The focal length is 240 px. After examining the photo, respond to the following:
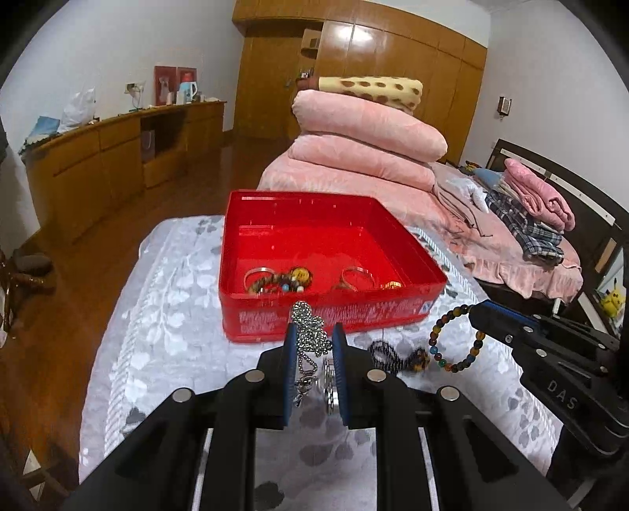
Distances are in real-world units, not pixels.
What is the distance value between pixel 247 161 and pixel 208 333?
2437 millimetres

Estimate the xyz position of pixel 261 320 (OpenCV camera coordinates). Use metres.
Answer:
(-0.047, 0.046, 0.208)

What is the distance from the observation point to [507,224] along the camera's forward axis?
893 mm

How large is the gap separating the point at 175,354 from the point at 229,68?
3.994m

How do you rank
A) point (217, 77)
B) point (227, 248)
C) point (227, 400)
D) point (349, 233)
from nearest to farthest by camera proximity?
point (227, 400)
point (227, 248)
point (349, 233)
point (217, 77)

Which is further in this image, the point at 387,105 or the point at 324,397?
the point at 387,105

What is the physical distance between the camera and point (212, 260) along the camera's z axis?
1.033 ft

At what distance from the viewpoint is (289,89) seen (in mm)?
2884

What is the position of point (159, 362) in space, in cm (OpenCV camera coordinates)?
(-15.0, 9.1, 18.5)

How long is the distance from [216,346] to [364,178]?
32.92 inches

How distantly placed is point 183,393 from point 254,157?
278.2 cm

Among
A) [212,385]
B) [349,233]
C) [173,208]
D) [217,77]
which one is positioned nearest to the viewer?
[212,385]

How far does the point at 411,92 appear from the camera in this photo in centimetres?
75.0

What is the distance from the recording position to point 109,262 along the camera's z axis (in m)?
0.885

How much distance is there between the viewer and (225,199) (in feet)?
5.049

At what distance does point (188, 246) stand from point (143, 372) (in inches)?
8.06

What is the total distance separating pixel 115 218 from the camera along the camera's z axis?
44.64 inches

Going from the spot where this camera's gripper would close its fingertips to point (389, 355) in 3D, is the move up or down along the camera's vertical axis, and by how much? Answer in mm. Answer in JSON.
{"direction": "down", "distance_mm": 54}

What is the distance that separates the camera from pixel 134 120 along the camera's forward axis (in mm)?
1035

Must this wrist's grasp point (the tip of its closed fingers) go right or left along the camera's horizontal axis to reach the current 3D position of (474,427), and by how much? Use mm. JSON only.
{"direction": "right", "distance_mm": 48}

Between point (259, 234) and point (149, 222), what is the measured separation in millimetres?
1225

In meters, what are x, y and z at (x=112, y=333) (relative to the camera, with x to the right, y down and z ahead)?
(-0.224, 0.072, 0.190)

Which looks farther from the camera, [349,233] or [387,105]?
[387,105]

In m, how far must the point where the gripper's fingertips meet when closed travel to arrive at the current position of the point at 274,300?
0.073

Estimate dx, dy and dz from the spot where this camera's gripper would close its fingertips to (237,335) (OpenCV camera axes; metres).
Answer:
(-0.074, 0.029, 0.085)

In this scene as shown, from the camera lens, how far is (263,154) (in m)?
2.571

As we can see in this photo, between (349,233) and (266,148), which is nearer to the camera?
(349,233)
